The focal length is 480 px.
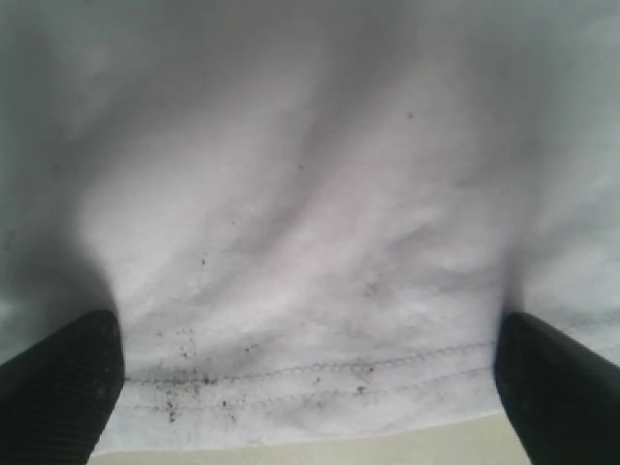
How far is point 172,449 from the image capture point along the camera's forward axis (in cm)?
12.2

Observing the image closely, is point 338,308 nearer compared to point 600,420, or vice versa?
point 600,420

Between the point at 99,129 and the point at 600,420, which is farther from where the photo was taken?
the point at 99,129

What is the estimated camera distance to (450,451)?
0.12 m

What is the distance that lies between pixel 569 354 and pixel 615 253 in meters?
0.04

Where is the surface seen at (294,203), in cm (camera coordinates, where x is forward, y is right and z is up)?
(11.2, -0.3, 0.2)

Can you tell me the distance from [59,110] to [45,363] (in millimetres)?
51

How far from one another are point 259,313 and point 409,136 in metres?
0.06

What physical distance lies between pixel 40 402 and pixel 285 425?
5.8 centimetres

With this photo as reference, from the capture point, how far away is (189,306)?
0.12 m

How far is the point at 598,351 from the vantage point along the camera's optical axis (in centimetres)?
11.7

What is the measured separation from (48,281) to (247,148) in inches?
2.20

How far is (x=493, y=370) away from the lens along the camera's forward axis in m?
0.12

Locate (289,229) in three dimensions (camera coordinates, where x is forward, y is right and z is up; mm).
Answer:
(113, -5, -4)

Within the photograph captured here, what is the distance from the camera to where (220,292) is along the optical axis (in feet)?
0.38

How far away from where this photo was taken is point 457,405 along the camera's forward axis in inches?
4.71

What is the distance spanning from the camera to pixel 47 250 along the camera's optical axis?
0.11m

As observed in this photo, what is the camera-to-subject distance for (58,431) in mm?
92

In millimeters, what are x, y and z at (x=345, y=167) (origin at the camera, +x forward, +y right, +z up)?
(110, 9, 11)

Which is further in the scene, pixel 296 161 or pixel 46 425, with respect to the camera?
pixel 296 161

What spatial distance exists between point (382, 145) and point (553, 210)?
0.04 metres
